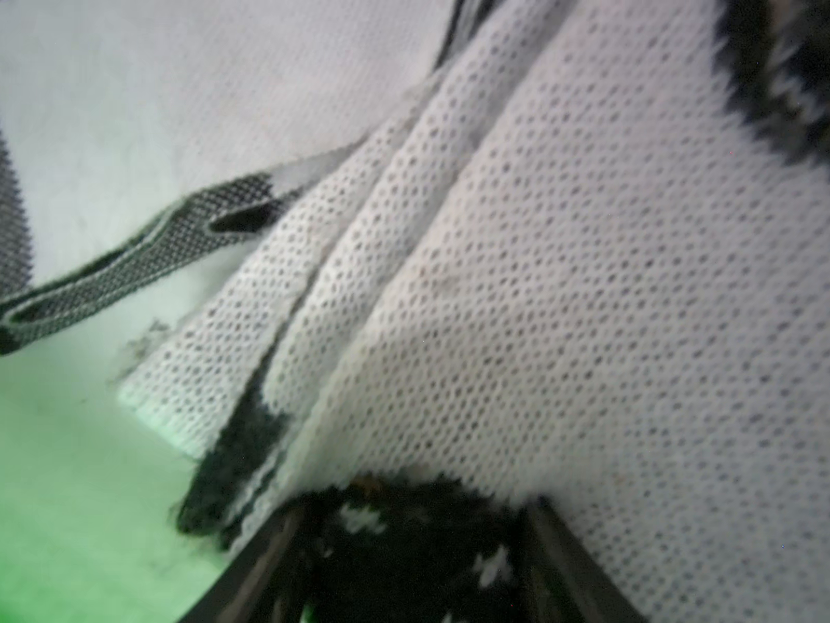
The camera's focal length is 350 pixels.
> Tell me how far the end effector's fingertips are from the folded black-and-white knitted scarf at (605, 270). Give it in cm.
Roughly 8 cm.
